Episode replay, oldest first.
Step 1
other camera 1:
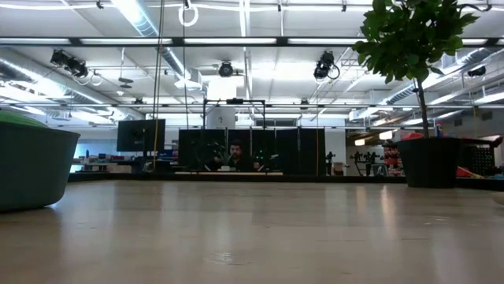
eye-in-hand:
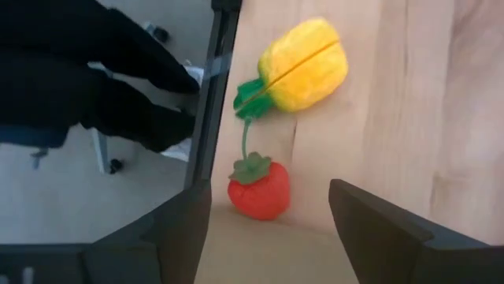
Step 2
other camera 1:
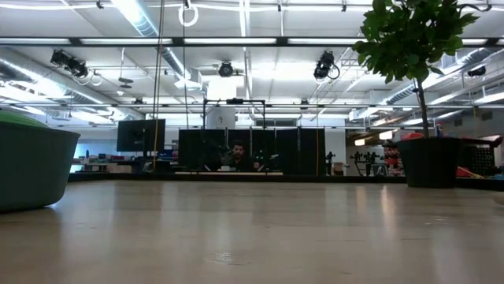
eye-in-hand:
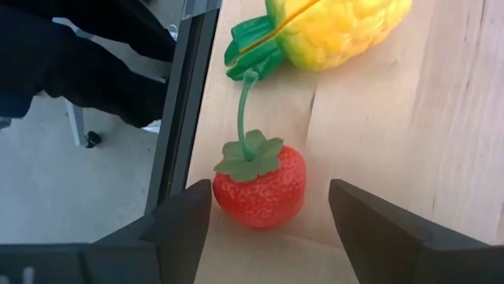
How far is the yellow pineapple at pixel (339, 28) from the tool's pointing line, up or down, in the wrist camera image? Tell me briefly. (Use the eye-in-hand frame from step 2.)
Target offset 0.063 m up.
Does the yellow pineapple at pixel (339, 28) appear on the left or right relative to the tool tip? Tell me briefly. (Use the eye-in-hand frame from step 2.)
My answer: right.
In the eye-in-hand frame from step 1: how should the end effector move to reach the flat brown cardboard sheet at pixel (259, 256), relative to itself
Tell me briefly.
Should be 0.003 m left, 0.075 m down and 0.038 m forward.
